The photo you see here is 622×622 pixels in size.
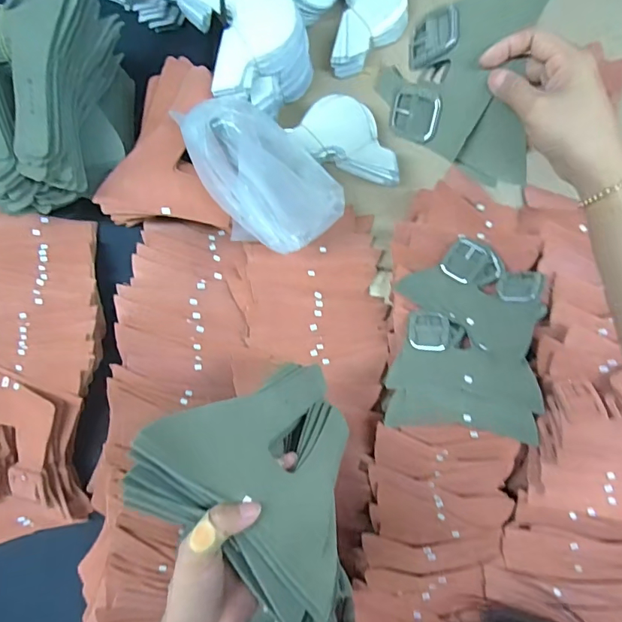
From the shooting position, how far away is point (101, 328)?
1.836ft

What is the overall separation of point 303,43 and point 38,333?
0.479 meters

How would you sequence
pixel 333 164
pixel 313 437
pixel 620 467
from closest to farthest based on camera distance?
1. pixel 313 437
2. pixel 620 467
3. pixel 333 164

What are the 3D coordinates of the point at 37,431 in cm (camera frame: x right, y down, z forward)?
(-30.8, 13.6, 51.1)

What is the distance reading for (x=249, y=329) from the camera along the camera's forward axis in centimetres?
56.3

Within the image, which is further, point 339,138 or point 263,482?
point 339,138

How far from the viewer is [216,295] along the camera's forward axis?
0.561m

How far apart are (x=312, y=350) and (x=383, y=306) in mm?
108

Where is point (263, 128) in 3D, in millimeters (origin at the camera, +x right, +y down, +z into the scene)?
(-53, -202, 503)

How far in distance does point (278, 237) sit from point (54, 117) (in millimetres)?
243

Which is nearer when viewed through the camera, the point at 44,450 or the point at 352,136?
the point at 44,450

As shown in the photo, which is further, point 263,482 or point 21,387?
point 21,387

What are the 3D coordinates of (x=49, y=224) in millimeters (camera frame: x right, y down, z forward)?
(-331, -109, 580)

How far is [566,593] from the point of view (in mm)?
490

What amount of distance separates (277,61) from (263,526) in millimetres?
489

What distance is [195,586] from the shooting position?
0.987 ft

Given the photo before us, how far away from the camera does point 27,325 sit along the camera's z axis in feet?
1.792

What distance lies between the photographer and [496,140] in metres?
0.384

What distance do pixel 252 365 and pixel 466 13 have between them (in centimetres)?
41.4

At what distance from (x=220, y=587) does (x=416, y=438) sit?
27.8 centimetres

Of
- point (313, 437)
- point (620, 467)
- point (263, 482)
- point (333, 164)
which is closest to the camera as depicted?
point (263, 482)

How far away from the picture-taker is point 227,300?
0.563 meters

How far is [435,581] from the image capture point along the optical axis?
51.2 cm
